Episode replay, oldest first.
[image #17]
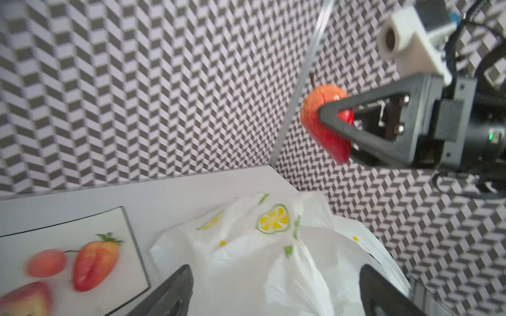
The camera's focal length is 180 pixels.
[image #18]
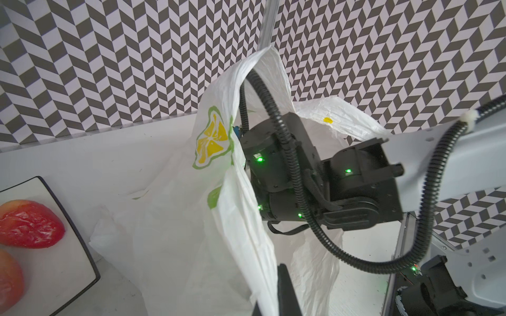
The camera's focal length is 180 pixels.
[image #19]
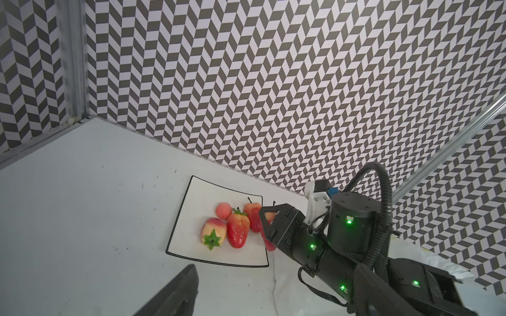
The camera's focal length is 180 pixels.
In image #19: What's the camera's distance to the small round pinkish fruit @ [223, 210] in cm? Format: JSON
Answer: {"result_cm": 47.3}
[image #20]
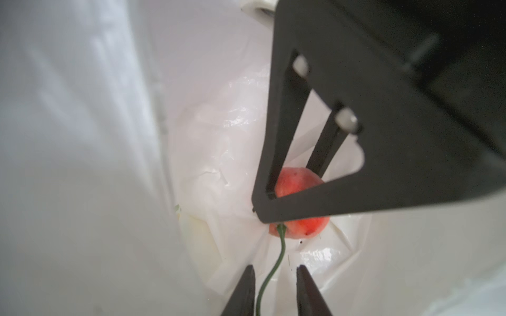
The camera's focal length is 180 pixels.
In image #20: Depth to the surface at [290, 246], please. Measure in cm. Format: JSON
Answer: {"result_cm": 18.0}
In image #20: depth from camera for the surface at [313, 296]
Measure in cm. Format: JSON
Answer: {"result_cm": 6.8}
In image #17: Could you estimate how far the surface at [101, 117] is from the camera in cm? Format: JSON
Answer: {"result_cm": 42.6}
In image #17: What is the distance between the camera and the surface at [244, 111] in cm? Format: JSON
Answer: {"result_cm": 68.5}
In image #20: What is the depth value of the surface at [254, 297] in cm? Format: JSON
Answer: {"result_cm": 8.1}
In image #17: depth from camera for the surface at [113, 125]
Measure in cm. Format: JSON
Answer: {"result_cm": 44.8}
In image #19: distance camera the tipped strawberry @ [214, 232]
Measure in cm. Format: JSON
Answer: {"result_cm": 39.8}
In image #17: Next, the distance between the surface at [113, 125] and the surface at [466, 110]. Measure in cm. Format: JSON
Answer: {"result_cm": 63.3}
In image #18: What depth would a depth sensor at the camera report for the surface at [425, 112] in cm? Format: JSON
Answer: {"result_cm": 47.8}
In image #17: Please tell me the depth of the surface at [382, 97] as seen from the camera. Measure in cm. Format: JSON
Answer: {"result_cm": 14.0}
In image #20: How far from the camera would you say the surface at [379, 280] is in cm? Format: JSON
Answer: {"result_cm": 14.7}
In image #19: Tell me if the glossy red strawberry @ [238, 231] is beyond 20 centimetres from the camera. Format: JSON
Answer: {"result": true}
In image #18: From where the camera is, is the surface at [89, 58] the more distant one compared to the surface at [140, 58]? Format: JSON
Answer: {"result": false}
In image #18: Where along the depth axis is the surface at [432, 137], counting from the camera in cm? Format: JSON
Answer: {"result_cm": 14.5}
